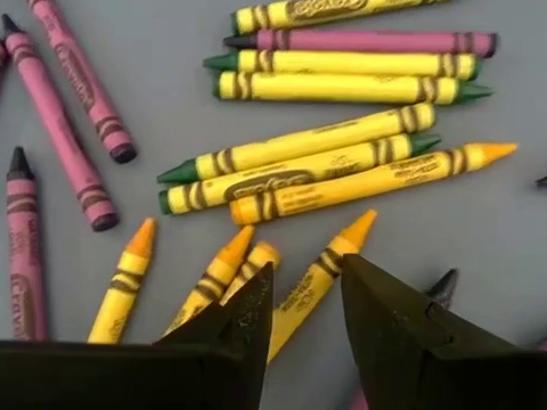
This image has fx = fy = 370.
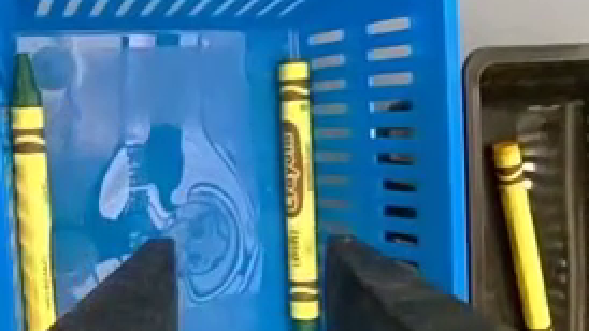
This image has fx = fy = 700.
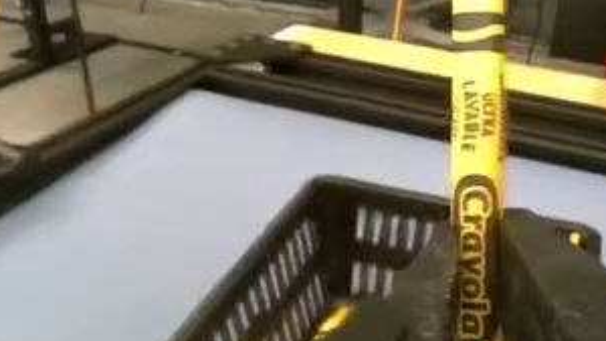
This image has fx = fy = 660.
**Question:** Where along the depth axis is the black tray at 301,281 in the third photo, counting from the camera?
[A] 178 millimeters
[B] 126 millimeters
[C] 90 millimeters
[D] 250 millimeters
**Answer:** D

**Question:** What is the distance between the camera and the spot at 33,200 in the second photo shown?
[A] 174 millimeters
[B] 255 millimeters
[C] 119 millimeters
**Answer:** A

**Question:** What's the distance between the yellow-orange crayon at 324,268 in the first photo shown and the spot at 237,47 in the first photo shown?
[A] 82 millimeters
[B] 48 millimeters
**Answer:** A

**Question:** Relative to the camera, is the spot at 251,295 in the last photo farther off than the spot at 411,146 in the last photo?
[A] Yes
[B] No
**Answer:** B

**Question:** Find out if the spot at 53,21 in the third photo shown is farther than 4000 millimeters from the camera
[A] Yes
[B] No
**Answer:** B

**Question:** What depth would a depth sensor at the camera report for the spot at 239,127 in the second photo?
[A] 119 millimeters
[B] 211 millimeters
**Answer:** B

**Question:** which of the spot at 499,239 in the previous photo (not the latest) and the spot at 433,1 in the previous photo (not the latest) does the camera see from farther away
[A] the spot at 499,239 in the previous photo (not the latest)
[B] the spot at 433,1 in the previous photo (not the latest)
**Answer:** A

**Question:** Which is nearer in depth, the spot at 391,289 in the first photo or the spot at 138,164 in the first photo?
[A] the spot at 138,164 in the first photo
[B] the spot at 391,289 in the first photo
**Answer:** B

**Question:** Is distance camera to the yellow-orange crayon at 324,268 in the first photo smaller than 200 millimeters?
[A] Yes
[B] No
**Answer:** A

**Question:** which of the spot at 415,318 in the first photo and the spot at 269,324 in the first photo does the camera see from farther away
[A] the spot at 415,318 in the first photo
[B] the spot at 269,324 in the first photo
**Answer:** B

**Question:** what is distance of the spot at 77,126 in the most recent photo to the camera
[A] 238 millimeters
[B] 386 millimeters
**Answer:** B

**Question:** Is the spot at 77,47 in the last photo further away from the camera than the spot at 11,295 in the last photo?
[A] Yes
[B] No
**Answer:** A

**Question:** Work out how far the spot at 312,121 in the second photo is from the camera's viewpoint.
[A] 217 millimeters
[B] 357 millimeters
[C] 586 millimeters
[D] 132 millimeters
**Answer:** A

